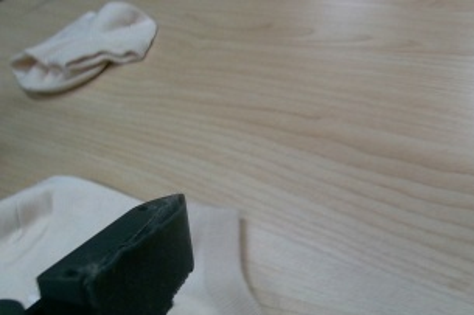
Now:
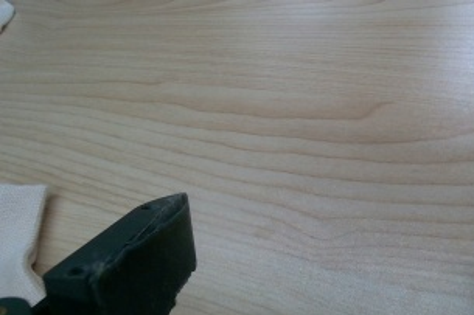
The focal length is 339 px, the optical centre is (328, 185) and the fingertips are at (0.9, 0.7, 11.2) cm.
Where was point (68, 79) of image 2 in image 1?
[226, 102]
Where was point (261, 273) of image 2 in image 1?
out of view
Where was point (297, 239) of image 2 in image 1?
out of view
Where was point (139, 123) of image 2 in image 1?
[307, 157]
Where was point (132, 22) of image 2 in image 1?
[276, 51]
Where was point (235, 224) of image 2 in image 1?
[427, 272]
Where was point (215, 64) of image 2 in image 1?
[371, 106]
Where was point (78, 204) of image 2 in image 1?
[265, 230]
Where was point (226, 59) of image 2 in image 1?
[381, 103]
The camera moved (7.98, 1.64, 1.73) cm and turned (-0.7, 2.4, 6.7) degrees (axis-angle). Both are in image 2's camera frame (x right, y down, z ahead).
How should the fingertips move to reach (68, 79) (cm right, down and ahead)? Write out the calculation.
In image 1: (226, 102)
Lens distortion: small
Without the rotation = (226, 102) rotated by (0.7, -2.4, -6.7) degrees = (201, 110)
Parallax in x = 201 - 68 = 133 px
Pixels from centre = 201 - 328 = -127 px
Depth = (focal length · move right - pixels from centre · move ahead) / parallax = (339 · 7.98 - (-127) · 1.73) / 133 = (2705.22 - (-219.71)) / 133 = 2924.93 / 133 = 22.0 cm
Right of the camera ≈ -17.1 cm
Down from the camera ≈ -7.0 cm
Offset = (right, down, depth) - fingertips = (-17.1, -7.0, 22.0) - (0.9, 0.7, 11.2) = (-18.0, -7.7, 10.8) cm
Would closing now pinch that exact spot? no
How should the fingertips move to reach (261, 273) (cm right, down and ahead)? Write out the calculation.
In image 1: out of view, so can't triangulate
Depth ≈ 12.3 cm
Right of the camera = (x - centre x) · depth / focal length = (261 - 328) · 12.3 / 339 = -2.4 cm
Down from the camera = (y - centre y) · depth / focal length = (273 - 185) · 12.3 / 339 = 3.2 cm
Offset = (right, down, depth) - fingertips = (-2.4, 3.2, 12.3) - (0.9, 0.7, 11.2) = (-3.3, 2.5, 1.1) cm
Would closing now pinch that exact spot? no
